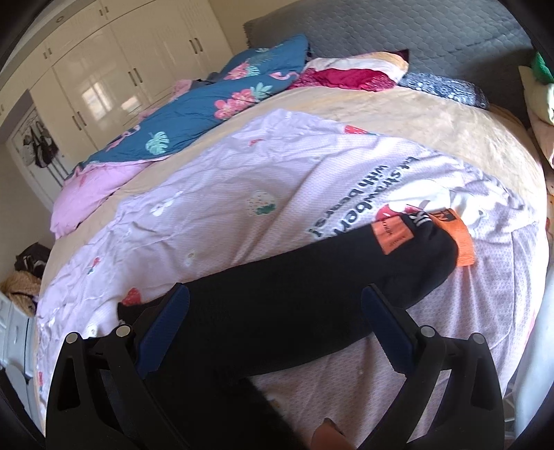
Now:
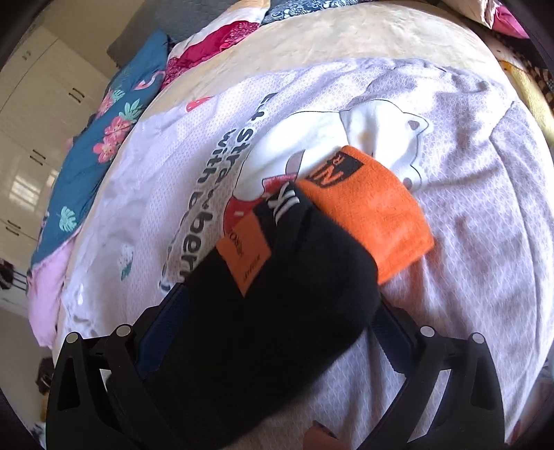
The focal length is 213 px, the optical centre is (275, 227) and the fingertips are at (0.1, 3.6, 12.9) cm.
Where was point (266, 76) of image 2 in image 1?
[411, 143]
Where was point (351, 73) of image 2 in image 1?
[460, 171]
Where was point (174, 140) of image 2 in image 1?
[332, 145]
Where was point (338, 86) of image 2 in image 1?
[453, 176]
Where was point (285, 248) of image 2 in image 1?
[421, 237]
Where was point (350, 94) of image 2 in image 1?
[457, 183]
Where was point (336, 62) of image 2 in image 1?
[453, 159]
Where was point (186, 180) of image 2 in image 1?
[344, 177]
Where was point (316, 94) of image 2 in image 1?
[441, 174]
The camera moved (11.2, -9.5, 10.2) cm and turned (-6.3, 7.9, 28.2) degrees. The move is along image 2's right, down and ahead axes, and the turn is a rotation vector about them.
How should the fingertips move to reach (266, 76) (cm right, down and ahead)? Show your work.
Match in image 1: (411, 143)
Lens distortion: too large to triangulate
Depth by eye: about 21.9 cm
Right of the camera: about -1.2 cm
Down from the camera: about -19.0 cm
From the fingertips = (right, down, depth) - fingertips = (-1.2, -19.0, 21.9) - (0.1, 3.6, 12.9) = (-1.3, -22.6, 9.0) cm
If I closed now, would that point be between the fingertips? no
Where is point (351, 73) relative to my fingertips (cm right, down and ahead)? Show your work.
Match in image 1: (460, 171)
Lens distortion: too large to triangulate
Depth by eye: about 15.2 cm
Right of the camera: about 7.2 cm
Down from the camera: about -14.5 cm
From the fingertips = (right, down, depth) - fingertips = (7.2, -14.5, 15.2) - (0.1, 3.6, 12.9) = (7.1, -18.1, 2.3) cm
If I closed now, would that point be between the fingertips? no
